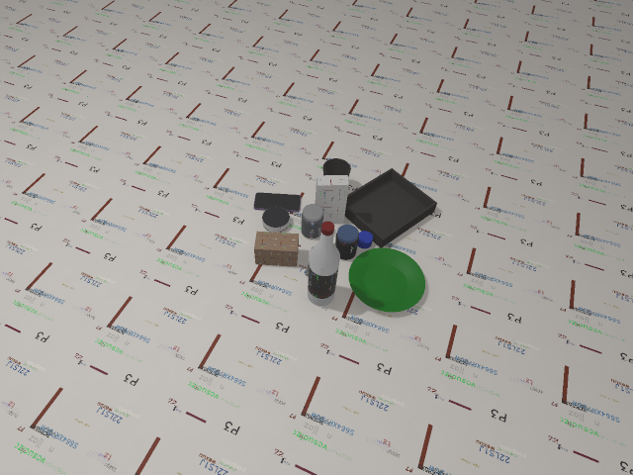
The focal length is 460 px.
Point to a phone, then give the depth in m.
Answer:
[277,201], 1.495 m

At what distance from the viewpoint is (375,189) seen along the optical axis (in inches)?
61.22

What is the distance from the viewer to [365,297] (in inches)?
50.48

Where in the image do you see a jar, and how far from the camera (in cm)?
(347, 241), 130.2 cm

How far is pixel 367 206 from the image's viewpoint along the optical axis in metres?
1.507

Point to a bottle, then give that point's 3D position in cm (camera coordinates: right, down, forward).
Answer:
(323,267), at (1.7, 7.3, 112.7)

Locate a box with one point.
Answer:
(276, 248)

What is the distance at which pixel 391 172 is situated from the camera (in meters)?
1.568

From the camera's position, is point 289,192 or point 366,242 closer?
point 366,242

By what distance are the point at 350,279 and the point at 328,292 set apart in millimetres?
107

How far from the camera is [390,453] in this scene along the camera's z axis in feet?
3.444

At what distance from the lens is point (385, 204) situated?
151.5 centimetres

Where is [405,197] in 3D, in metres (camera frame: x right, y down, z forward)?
(0.291, -0.133, 1.539)

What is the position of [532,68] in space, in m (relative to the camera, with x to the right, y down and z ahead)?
(0.934, -0.732, 2.050)

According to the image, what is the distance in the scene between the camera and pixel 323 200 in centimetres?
136.9

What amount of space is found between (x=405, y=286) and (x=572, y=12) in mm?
1946

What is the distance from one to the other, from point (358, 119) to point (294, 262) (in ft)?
2.407

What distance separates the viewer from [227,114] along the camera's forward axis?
1.775 meters

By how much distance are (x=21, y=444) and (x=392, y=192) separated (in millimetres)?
1234

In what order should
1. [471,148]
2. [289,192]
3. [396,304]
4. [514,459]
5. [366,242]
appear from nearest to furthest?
[514,459], [396,304], [366,242], [289,192], [471,148]
